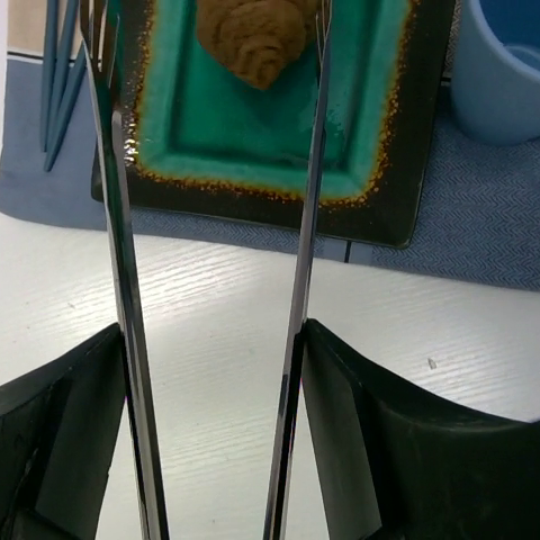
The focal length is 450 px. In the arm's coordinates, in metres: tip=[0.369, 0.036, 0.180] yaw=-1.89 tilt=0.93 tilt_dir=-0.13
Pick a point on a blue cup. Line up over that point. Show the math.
Blue cup: pixel (521, 68)
Spot straight below the gripper: (279, 307)
Offset right in the image ≈ 0.104 m
Offset up in the image ≈ 0.091 m
Image right, in the arm's axes = (cos(yaw), sin(yaw)) = (cos(-1.89), sin(-1.89)) = (-0.314, -0.949)
Image up, in the arm's axes = (-sin(yaw), cos(yaw)) = (0.949, -0.314)
Move = offset right × image right + offset up × image up = 0.104 × (-0.314, -0.949) + 0.091 × (0.949, -0.314) = (0.054, -0.127) m
New position = tip + move = (0.369, 0.036) + (0.054, -0.127) = (0.423, -0.091) m
Length of the move = √(0.054² + (-0.127)²) = 0.138 m
Lined up before the move (within 0.02 m)? 0.138 ≥ 0.02, so no
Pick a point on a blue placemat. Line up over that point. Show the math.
Blue placemat: pixel (498, 225)
Spot straight below the gripper: (279, 307)
Offset right in the image ≈ 0.132 m
Offset up in the image ≈ 0.050 m
Image right, in the arm's axes = (cos(yaw), sin(yaw)) = (cos(-1.89), sin(-1.89)) = (-0.314, -0.949)
Image up, in the arm's axes = (-sin(yaw), cos(yaw)) = (0.949, -0.314)
Move = offset right × image right + offset up × image up = 0.132 × (-0.314, -0.949) + 0.050 × (0.949, -0.314) = (0.006, -0.141) m
New position = tip + move = (0.369, 0.036) + (0.006, -0.141) = (0.375, -0.105) m
Length of the move = √(0.006² + (-0.141)²) = 0.141 m
Lined up before the move (within 0.02 m)? 0.141 ≥ 0.02, so no
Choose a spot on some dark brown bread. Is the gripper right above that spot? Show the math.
Dark brown bread: pixel (251, 39)
Spot straight below the gripper: (279, 307)
Offset right in the image ≈ -0.005 m
Offset up in the image ≈ 0.150 m
Image right, in the arm's axes = (cos(yaw), sin(yaw)) = (cos(-1.89), sin(-1.89)) = (-0.314, -0.949)
Image up, in the arm's axes = (-sin(yaw), cos(yaw)) = (0.949, -0.314)
Move = offset right × image right + offset up × image up = -0.005 × (-0.314, -0.949) + 0.150 × (0.949, -0.314) = (0.144, -0.042) m
New position = tip + move = (0.369, 0.036) + (0.144, -0.042) = (0.513, -0.006) m
Length of the move = √(0.144² + (-0.042)²) = 0.150 m
Lined up (within 0.02 m)? 0.150 ≥ 0.02, so no
